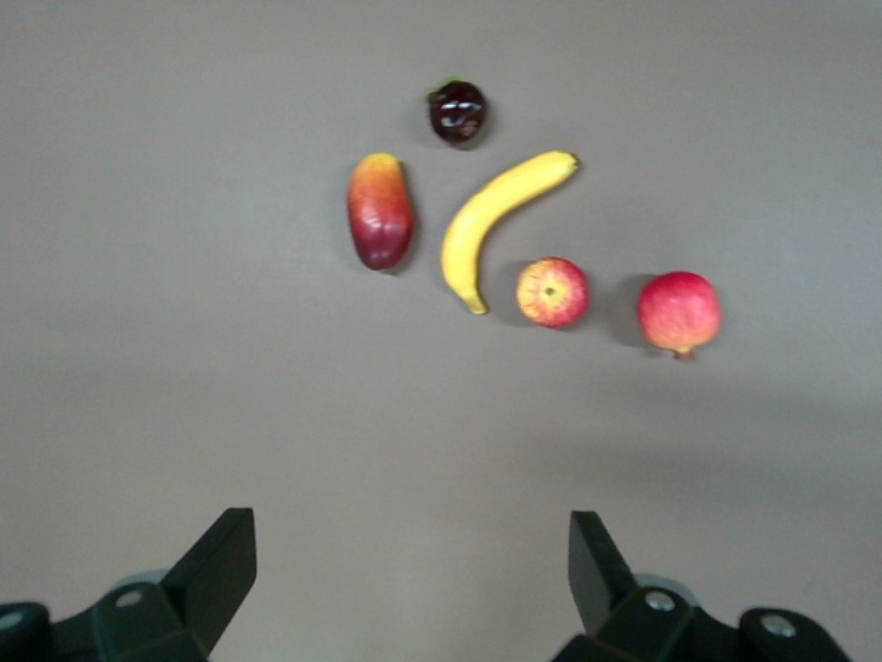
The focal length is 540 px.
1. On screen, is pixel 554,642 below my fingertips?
yes
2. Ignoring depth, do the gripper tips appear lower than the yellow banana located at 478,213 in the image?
yes
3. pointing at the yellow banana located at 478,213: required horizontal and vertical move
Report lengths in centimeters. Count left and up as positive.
[-4.4, 15.4]
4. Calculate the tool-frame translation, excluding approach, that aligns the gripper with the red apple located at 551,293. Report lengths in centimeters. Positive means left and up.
[-11.3, 7.3]
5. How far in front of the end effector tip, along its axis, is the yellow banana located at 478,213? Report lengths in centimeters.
39.6
